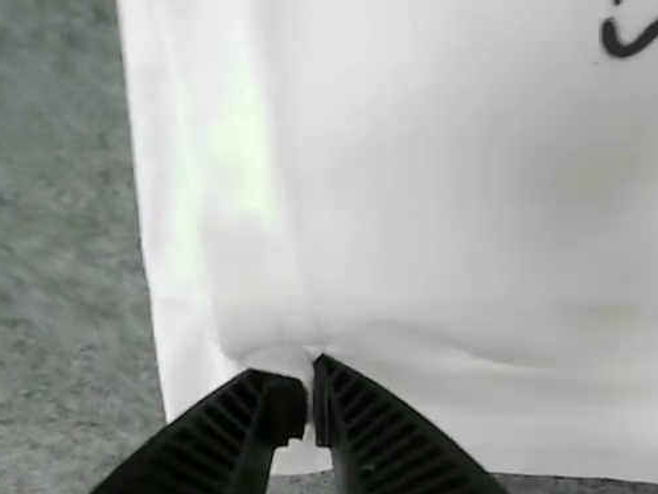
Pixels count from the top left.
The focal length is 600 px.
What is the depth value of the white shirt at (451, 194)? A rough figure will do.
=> The camera is 12 centimeters from the white shirt at (451, 194).
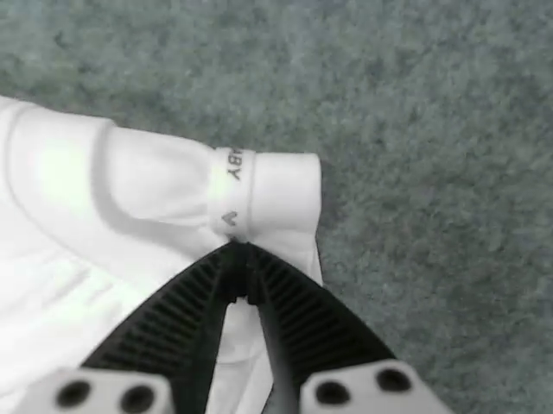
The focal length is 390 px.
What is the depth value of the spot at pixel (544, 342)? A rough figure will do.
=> The camera is 14 centimeters from the spot at pixel (544, 342).
